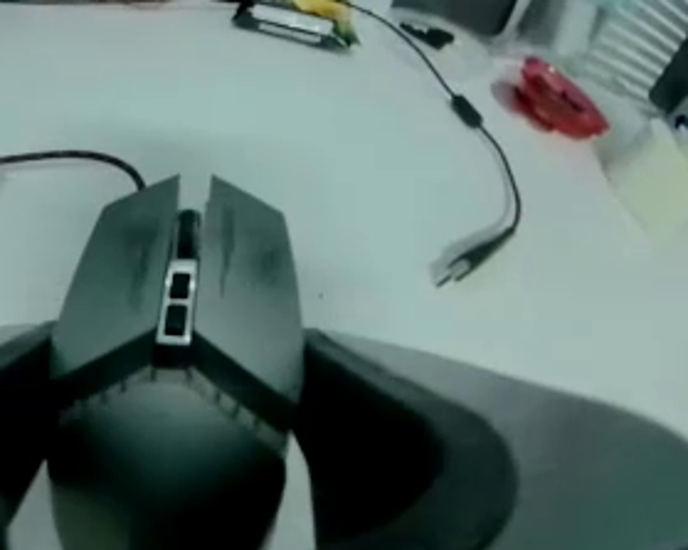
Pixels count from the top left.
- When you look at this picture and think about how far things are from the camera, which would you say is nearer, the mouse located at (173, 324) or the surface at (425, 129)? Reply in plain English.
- Of the mouse located at (173, 324) and the surface at (425, 129), the shallower in depth is the mouse located at (173, 324).
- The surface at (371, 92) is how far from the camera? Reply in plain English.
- The camera is separated from the surface at (371, 92) by 242 millimeters.
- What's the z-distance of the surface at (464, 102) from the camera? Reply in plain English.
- Seen from the camera, the surface at (464, 102) lies at a depth of 264 millimeters.
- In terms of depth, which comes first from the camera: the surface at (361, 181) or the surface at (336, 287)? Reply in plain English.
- Comparing the surface at (361, 181) and the surface at (336, 287), the smaller distance from the camera belongs to the surface at (336, 287).
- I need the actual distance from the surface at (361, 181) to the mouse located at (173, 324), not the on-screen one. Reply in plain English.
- The surface at (361, 181) and the mouse located at (173, 324) sit about 129 millimeters from each other.
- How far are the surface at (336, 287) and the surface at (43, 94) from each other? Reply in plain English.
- The surface at (336, 287) and the surface at (43, 94) sit about 180 millimeters from each other.
